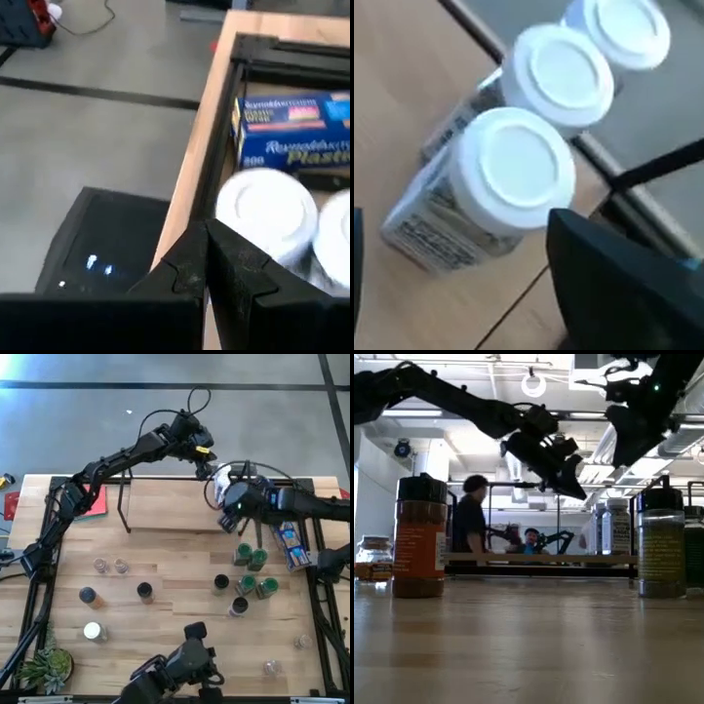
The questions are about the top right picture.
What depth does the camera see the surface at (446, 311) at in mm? 259 millimeters
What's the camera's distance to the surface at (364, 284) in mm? 243 millimeters
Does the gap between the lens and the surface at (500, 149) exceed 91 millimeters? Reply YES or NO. YES
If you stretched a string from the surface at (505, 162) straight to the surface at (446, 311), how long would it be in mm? 114 millimeters
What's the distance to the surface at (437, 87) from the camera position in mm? 295 millimeters
